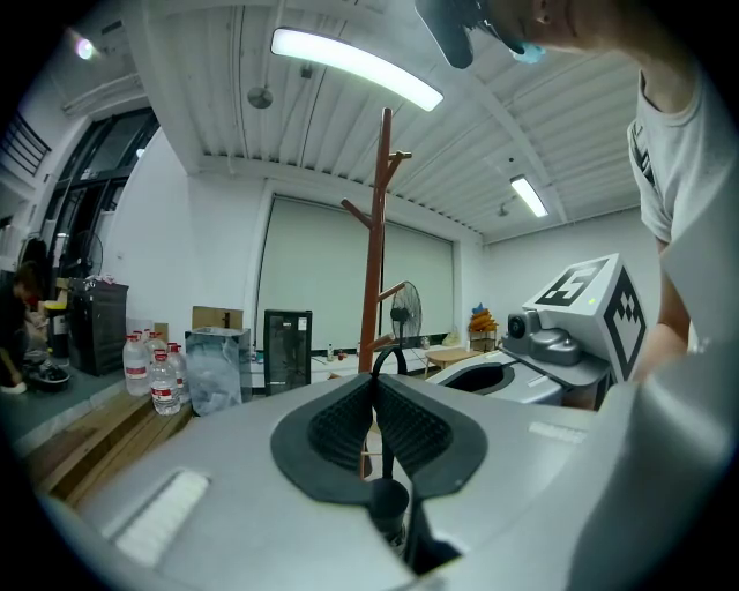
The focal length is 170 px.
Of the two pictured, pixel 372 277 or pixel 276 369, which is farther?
pixel 276 369

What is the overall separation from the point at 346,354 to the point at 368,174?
249.3 cm

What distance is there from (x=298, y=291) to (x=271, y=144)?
1838 millimetres

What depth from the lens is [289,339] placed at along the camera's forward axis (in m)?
1.275

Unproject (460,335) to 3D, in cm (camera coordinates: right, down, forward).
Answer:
(172.6, 88.6, 316.2)

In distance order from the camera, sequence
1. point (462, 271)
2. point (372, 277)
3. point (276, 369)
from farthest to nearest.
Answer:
point (462, 271) > point (276, 369) > point (372, 277)

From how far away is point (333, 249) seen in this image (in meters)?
2.364

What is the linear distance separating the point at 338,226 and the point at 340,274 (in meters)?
0.701

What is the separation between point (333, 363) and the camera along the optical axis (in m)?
2.092

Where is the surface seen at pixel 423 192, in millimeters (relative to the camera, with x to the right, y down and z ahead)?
(778, -1511, 2411)

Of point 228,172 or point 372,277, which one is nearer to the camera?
point 372,277

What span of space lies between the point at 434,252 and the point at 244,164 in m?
3.354

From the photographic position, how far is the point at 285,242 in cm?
208.8

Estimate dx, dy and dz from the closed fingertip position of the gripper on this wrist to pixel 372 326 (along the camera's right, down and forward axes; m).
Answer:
(-0.008, 0.027, 0.274)

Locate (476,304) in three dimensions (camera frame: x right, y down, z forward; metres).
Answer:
(2.229, 0.295, 3.413)

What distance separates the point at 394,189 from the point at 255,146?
195.2 cm

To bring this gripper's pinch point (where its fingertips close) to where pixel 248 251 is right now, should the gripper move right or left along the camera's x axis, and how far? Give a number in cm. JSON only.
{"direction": "left", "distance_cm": 142.2}

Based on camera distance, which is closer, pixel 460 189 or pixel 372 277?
pixel 372 277

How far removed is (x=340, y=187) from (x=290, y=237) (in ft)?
3.135

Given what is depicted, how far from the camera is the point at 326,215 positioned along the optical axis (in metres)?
2.349

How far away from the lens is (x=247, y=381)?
141.8cm

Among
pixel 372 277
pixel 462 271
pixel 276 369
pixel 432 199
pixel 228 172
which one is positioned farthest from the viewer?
pixel 462 271

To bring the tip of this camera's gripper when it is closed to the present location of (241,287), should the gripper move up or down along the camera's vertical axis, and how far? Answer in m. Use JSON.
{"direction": "up", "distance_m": 0.081}

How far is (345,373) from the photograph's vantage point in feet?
6.886

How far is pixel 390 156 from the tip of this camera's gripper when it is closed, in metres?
0.506

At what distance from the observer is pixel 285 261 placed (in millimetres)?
2076

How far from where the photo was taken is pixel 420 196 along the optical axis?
2.542 metres
